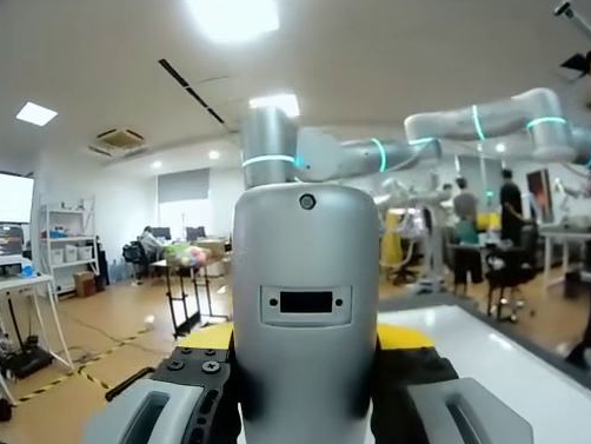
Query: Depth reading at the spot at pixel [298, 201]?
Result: The depth is 7 cm.
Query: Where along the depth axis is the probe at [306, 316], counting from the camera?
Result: 7 cm or so.
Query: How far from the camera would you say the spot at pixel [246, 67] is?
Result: I'd estimate 218 cm.
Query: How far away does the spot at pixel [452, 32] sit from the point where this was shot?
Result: The camera is 142 cm from the spot at pixel [452, 32].
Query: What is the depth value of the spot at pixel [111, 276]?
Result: Roughly 394 cm.
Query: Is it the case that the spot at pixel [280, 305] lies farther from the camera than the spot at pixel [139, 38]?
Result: No.
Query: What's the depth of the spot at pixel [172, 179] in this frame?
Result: 522 cm from the camera.
